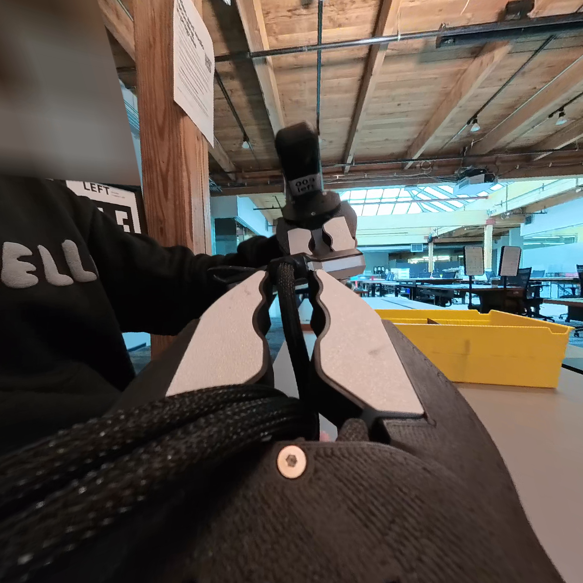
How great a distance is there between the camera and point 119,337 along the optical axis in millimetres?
345

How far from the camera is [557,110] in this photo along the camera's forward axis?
3.746 metres

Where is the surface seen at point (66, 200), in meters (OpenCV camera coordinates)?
(-0.308, -0.125, 0.335)

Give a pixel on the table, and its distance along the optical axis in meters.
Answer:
[536,441], 0.272 meters

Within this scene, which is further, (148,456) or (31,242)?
(31,242)

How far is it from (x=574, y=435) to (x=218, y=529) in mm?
433

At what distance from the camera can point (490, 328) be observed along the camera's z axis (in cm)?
39.6

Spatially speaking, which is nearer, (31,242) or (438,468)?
(438,468)

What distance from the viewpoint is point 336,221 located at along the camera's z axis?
0.276m

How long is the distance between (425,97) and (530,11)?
1.407 metres

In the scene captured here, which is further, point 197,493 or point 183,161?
point 183,161

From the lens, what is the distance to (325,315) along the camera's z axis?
9.6 centimetres

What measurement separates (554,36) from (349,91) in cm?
214.8

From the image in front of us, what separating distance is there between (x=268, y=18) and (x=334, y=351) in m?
3.543

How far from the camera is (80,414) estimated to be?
0.712 feet

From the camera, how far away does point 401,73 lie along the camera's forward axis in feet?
9.962

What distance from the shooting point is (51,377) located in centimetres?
24.2

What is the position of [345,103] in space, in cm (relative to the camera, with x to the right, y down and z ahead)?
(78.3, -271.0, 353.6)

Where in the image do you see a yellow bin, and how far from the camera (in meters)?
(479, 347), 0.406 meters
